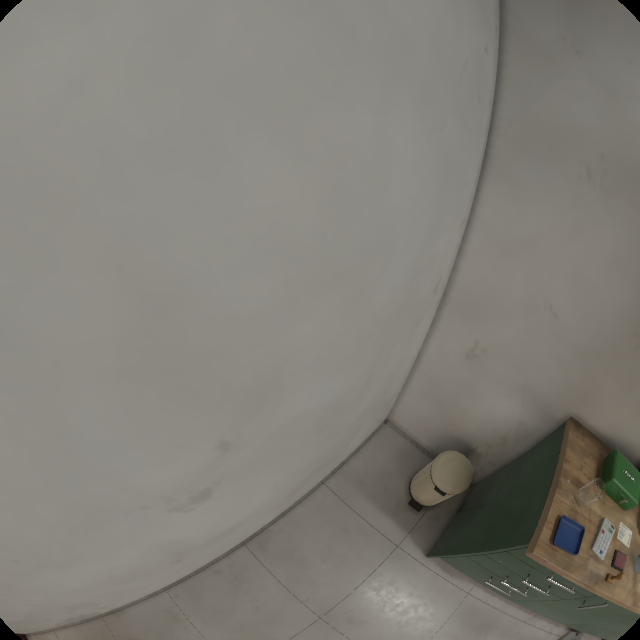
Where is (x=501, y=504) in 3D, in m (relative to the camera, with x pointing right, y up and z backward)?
(0.811, -0.824, -0.772)

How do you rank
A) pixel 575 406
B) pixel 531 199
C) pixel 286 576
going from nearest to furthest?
pixel 531 199 → pixel 575 406 → pixel 286 576

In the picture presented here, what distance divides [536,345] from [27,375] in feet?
4.153

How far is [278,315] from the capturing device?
356mm

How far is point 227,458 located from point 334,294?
1.261 ft

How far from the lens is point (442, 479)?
1.034 m

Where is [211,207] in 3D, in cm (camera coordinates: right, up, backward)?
(-9.8, 10.1, -20.9)

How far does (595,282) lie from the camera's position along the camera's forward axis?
509 millimetres

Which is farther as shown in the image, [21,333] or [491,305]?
[491,305]

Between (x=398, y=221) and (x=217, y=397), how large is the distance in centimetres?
43.1

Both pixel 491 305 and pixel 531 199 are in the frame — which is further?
pixel 491 305

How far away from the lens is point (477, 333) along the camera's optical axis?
3.147 feet

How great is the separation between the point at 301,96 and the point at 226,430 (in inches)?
19.10

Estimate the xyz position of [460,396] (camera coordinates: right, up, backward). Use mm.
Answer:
(702, -382, -1152)

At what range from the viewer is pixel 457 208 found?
66.2cm

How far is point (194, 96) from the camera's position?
0.450 ft

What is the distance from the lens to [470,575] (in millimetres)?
723

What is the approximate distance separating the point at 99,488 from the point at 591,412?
1493 mm

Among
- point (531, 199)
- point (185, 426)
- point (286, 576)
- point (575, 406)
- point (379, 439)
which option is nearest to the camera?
point (185, 426)

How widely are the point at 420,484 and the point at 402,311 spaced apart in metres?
1.080

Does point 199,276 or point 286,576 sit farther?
point 286,576

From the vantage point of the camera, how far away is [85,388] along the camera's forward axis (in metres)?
0.187

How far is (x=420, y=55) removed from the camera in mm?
245
